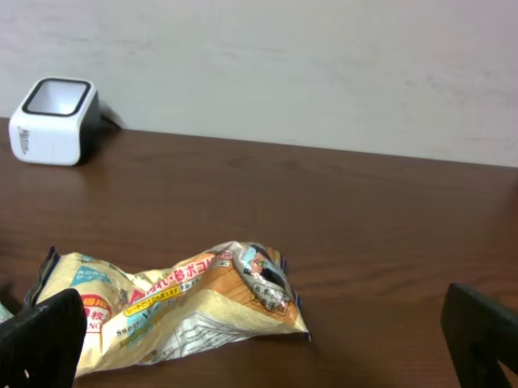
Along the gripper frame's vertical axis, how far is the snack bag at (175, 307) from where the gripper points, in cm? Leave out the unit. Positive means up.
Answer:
-9.4
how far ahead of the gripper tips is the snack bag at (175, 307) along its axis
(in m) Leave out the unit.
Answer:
0.106
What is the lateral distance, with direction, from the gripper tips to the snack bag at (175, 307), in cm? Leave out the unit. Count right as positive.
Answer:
-5.5
